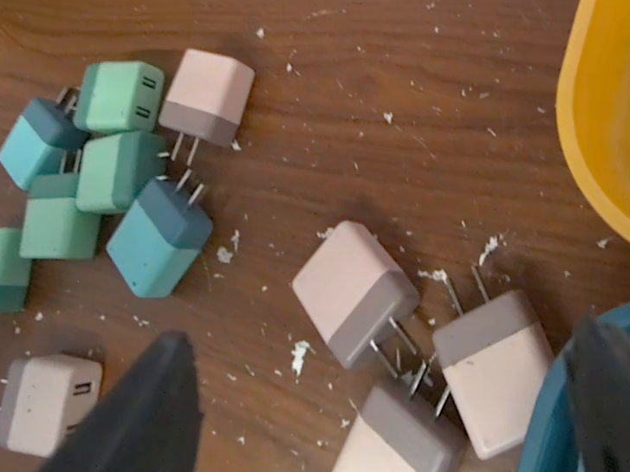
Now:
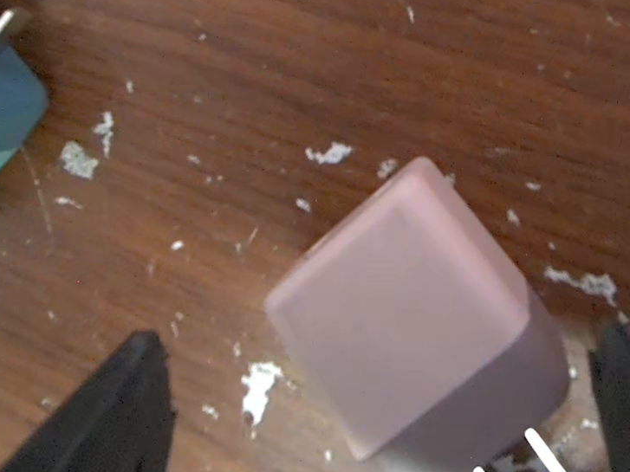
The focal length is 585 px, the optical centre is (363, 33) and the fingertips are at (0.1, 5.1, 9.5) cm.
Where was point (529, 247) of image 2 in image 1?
[410, 261]
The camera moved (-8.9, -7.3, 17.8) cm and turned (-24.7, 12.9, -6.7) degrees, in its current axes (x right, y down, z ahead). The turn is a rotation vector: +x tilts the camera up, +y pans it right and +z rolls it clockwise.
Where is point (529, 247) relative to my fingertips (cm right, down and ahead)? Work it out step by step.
In image 1: (410, 261)
Lens distortion: small
With the camera's turn undone = (410, 261) rotated by (24.7, -12.9, 6.7) degrees = (266, -5)
Disparity in x = 266 - 529 = -263 px
Pixels from centre = 266 - 363 = -97 px
Depth = (focal length * move right - pixels from centre * move ahead) / disparity = (585 * (-8.9) - (-97) * 17.8) / (-263) = (-5206.5 - (-1726.6)) / (-263) = -3479.9 / (-263) = 13.2 cm
Right of the camera: about 3.7 cm
Down from the camera: about 4.5 cm
Offset = (right, down, depth) - fingertips = (3.7, 4.5, 13.2) - (0.1, 5.1, 9.5) = (3.6, -0.6, 3.7) cm
Would the fingertips close on that exact spot? no
